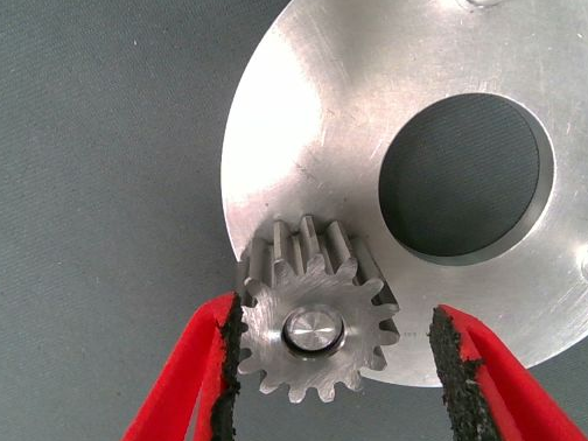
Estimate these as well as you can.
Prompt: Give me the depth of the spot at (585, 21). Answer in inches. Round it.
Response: 4 inches

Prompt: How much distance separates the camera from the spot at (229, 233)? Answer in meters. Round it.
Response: 0.13 meters

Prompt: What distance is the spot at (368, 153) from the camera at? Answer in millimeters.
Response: 121 millimeters

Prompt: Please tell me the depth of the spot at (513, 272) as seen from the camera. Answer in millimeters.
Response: 136 millimeters

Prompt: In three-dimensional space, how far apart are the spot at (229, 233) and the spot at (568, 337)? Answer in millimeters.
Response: 112 millimeters

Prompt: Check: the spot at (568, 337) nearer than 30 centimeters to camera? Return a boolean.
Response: true

